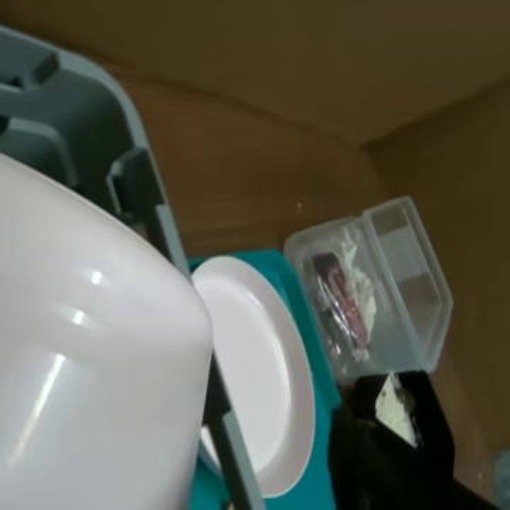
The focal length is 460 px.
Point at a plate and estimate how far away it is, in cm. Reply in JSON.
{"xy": [258, 346], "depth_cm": 41.4}
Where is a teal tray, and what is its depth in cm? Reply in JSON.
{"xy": [211, 483], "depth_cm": 31.4}
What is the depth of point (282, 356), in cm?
43.4
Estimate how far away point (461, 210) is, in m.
1.053
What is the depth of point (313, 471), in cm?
42.5
